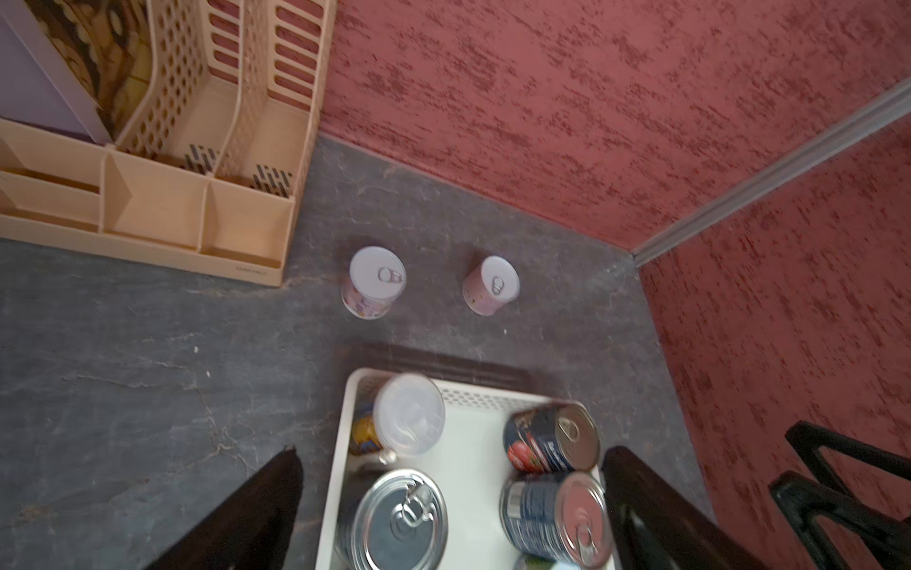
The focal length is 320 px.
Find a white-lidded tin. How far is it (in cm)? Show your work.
Location: (375, 281)
Edges: (361, 318), (386, 249)
Span in pixels = √((386 - 361)² + (318 - 249)²) = 73 px
Real span ≈ 9.5 cm
Depth = focal length · real span / span in pixels = 320 · 9.5 / 73 = 41.6 cm
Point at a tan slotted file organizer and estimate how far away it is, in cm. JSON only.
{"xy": [188, 198], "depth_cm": 35.6}
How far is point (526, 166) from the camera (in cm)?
66.0
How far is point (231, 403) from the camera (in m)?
0.34
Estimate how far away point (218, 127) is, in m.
0.47
